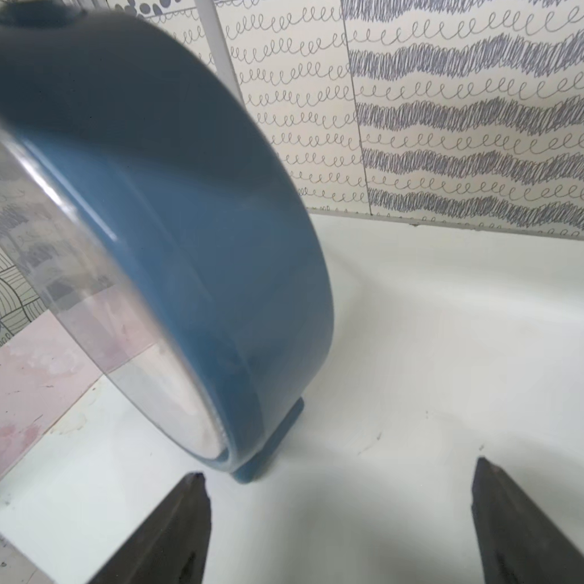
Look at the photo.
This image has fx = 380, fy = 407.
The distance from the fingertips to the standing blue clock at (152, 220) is 0.07 m.
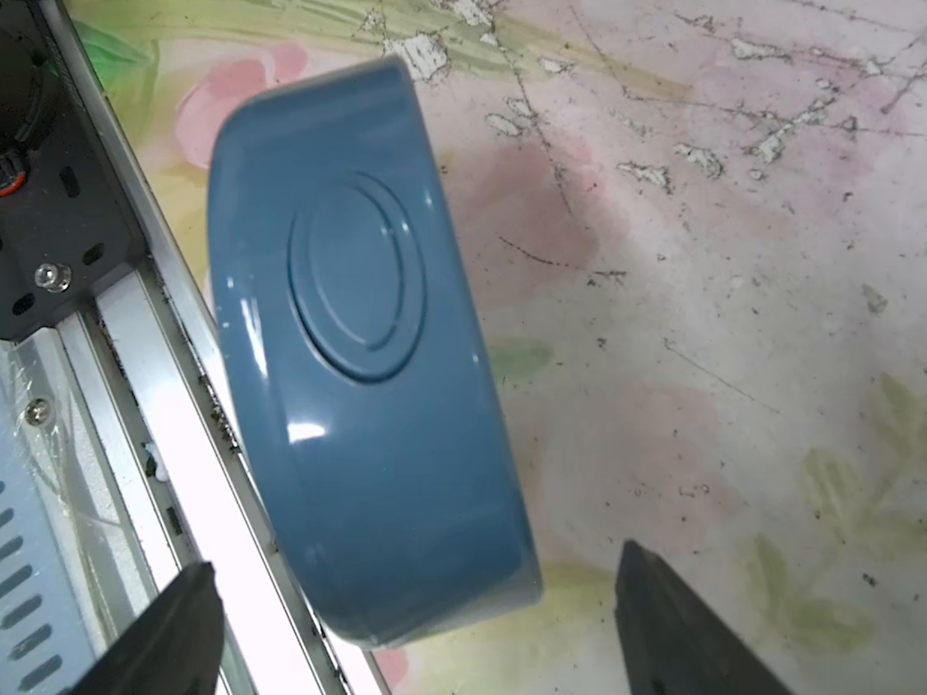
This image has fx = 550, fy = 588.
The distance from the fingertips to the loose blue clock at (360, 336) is 0.05 m.
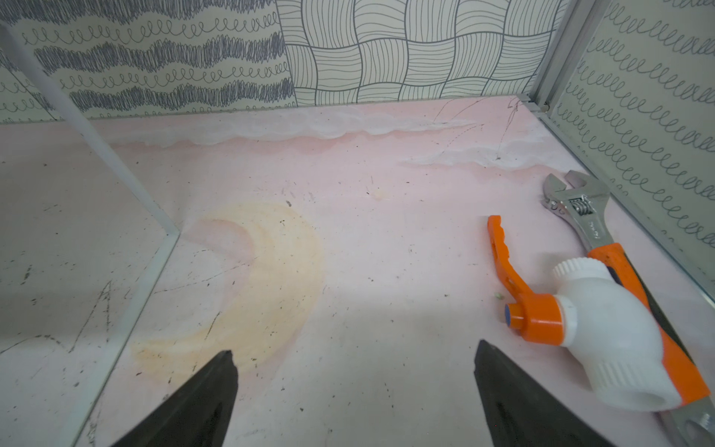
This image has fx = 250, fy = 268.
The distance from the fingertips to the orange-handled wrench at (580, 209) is 0.24 m.
